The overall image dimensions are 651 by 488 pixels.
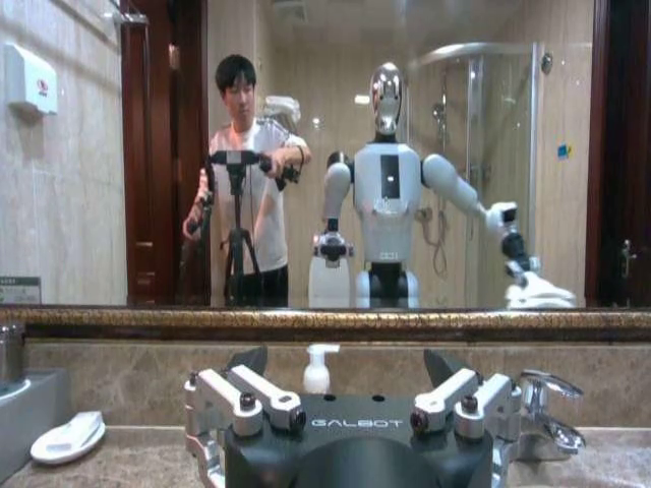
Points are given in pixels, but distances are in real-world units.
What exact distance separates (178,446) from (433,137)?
110.84 inches

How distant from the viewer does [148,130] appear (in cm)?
193.2

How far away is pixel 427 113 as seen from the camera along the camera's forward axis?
2.93 metres

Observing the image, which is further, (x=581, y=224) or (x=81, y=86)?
(x=581, y=224)

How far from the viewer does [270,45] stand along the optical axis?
8.529 feet

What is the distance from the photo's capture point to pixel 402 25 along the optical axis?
9.061ft

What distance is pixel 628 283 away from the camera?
1.71 m

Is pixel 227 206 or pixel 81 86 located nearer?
pixel 81 86

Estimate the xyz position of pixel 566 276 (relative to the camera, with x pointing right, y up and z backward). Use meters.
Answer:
(1.452, -0.136, -1.991)

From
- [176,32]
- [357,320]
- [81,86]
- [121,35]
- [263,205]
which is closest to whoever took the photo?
[357,320]

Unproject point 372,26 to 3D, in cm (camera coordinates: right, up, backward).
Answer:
(37.2, 139.8, -277.3)

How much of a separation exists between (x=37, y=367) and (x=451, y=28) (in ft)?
10.30

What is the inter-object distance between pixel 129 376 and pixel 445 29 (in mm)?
3026

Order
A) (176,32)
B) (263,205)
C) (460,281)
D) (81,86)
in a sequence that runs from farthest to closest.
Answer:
(460,281)
(176,32)
(263,205)
(81,86)

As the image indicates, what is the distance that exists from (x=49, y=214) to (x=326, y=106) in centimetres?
249.9

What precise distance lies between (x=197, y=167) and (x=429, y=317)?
1.74 meters

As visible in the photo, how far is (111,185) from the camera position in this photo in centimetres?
117.3

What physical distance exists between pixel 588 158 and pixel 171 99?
95.09 inches

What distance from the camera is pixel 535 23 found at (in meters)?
2.35

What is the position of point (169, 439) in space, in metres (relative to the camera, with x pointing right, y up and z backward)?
(-0.303, -0.276, -0.619)

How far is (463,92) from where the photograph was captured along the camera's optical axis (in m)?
2.50

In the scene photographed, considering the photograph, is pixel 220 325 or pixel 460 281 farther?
pixel 460 281

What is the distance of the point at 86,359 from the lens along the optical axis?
25.35 inches
